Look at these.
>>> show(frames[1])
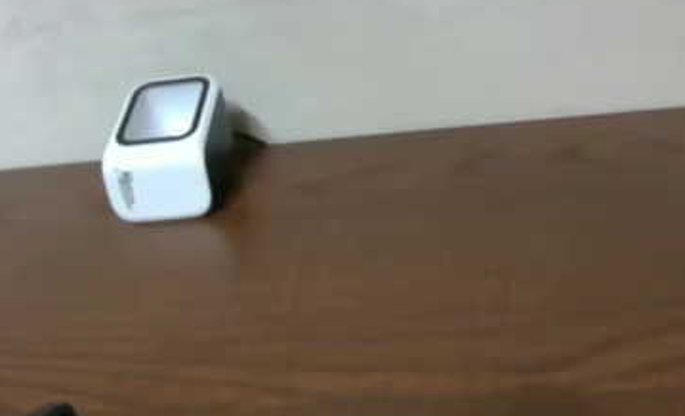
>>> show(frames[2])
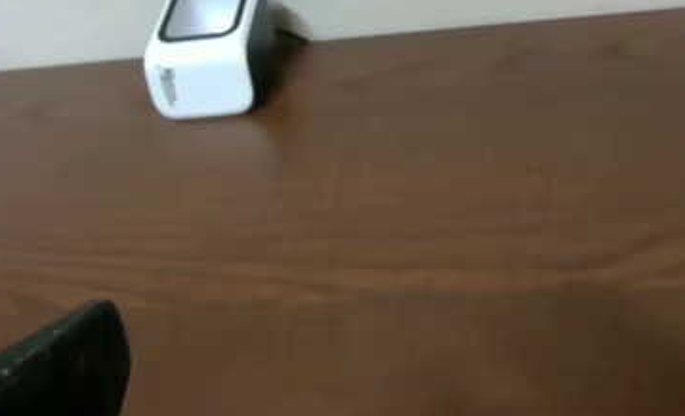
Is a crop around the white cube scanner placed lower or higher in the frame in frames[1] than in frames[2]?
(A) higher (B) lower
(B) lower

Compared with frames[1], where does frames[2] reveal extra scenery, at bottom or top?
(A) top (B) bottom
(B) bottom

